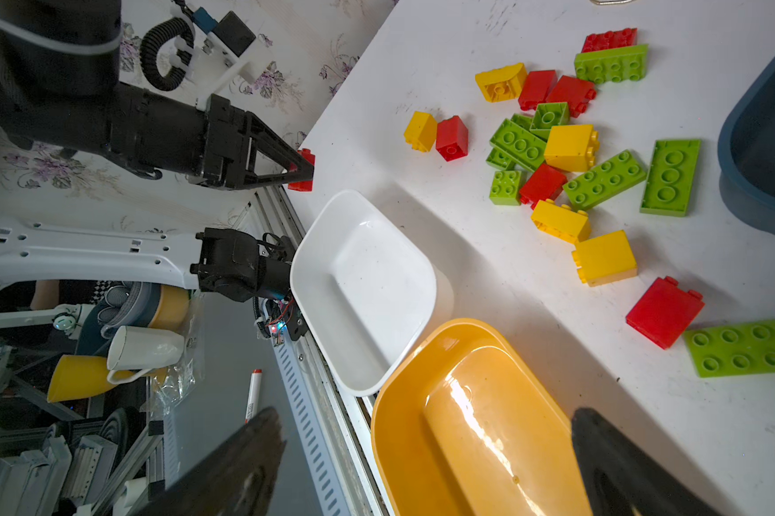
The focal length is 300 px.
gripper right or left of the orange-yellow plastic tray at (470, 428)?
left
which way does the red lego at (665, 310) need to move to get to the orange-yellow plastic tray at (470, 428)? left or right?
left
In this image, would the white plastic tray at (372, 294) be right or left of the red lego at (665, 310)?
left
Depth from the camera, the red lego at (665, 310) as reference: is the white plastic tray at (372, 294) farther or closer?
farther
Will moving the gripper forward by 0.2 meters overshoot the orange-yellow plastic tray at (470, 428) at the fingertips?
Yep
